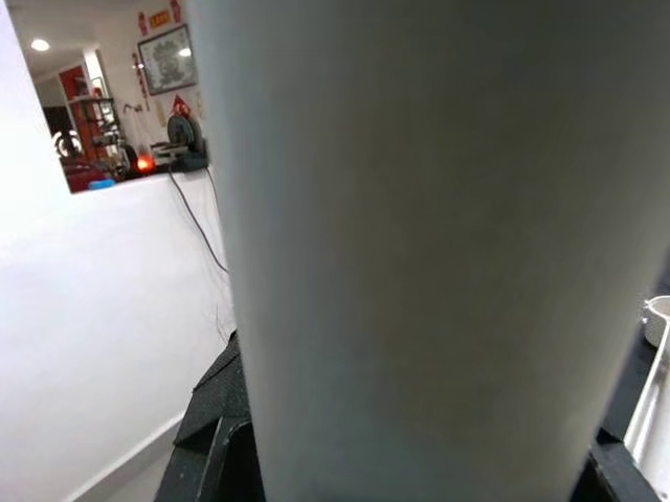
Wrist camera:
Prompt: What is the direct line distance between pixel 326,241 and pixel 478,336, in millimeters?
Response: 20

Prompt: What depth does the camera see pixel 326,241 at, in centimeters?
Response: 4.6

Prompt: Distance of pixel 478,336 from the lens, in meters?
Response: 0.047

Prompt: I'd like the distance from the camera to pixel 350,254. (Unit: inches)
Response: 1.8

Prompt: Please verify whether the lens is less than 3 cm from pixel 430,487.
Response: no

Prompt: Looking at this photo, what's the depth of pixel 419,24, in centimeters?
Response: 4.0

